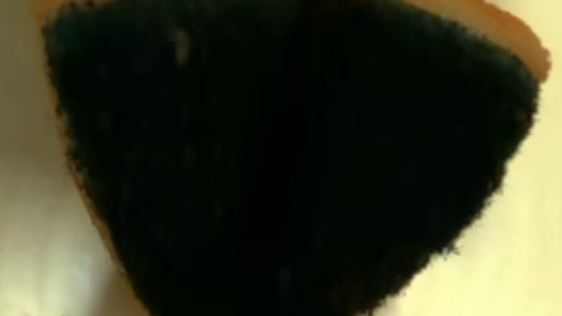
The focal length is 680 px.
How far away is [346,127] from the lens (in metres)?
0.07

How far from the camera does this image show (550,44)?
0.367 ft

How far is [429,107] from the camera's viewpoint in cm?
7.1

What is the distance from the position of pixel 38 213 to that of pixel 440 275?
0.07 metres

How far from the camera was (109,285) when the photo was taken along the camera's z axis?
0.334 ft

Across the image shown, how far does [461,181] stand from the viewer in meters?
0.07

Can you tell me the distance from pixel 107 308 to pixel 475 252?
0.06 m

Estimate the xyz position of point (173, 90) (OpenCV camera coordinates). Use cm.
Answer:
(-1.1, -0.7, 6.5)

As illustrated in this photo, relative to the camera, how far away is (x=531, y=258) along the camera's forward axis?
12.4cm

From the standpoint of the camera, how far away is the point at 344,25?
0.07 meters

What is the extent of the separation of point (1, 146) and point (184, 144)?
1.55 inches

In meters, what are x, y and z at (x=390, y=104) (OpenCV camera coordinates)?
(0.011, -0.006, 0.069)

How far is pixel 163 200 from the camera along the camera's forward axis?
0.07 metres

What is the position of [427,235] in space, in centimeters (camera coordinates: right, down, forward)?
(1.5, 0.8, 7.3)

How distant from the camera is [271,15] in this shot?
0.07 metres
